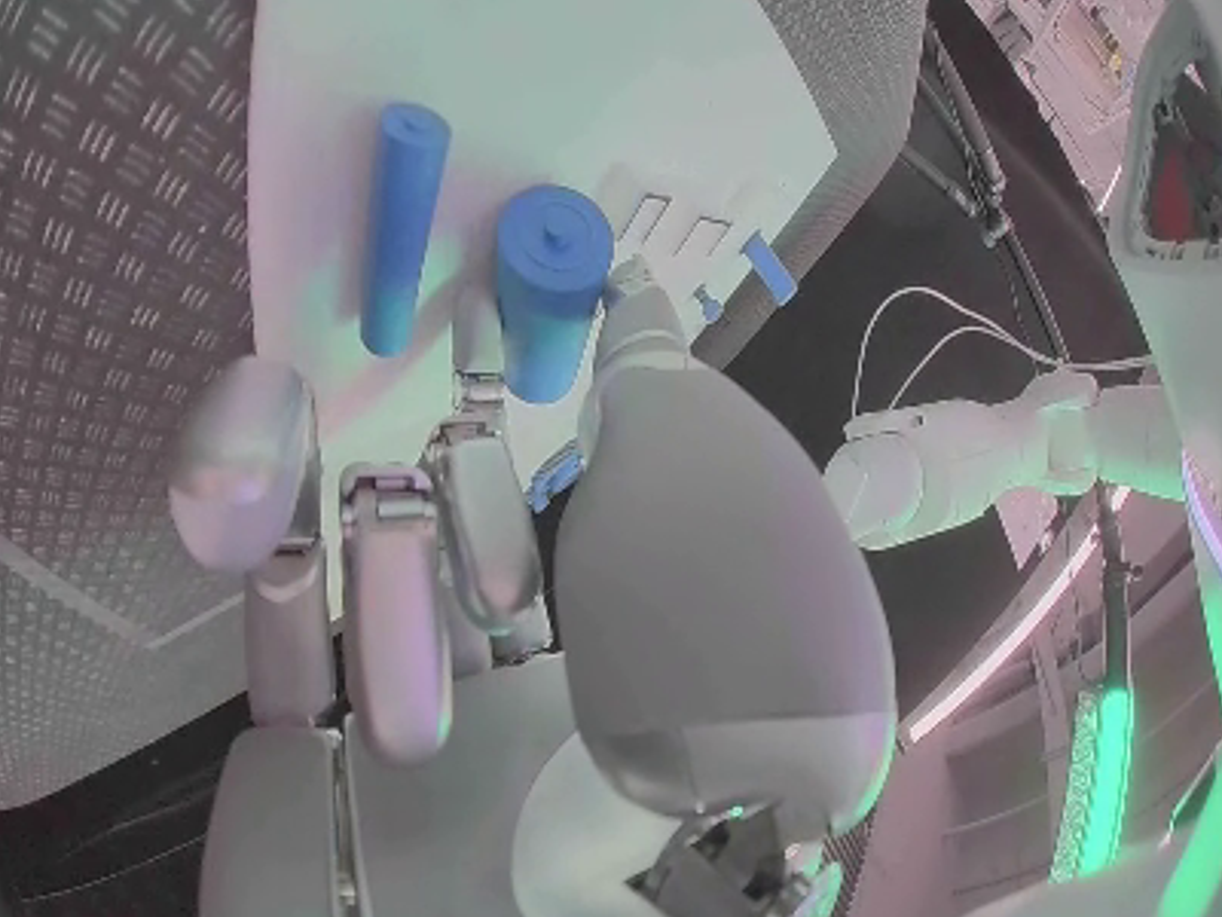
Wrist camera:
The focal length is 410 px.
Can you tell how far the thick blue cylinder near (554, 288) is from the camera? Around 0.109 metres.
How much length does the thinner blue cylinder near (404, 227) have? Around 0.048 metres.
Any idea how far the thick blue cylinder near (554, 288) is from the thinner blue cylinder near (404, 227)? Around 0.045 metres.
What's the range from the camera to the thinner blue cylinder near (404, 227)? Around 0.075 metres.
